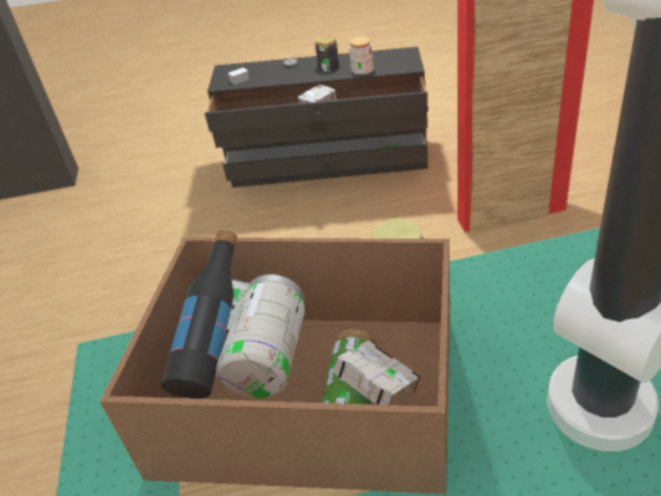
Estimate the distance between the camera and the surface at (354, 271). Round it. approx. 101 centimetres
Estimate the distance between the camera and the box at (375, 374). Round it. approx. 87 centimetres
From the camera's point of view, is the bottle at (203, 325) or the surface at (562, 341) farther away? the surface at (562, 341)
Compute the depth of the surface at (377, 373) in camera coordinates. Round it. approx. 87 centimetres
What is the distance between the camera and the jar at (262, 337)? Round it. approx. 82 centimetres
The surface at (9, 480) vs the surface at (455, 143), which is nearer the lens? the surface at (9, 480)
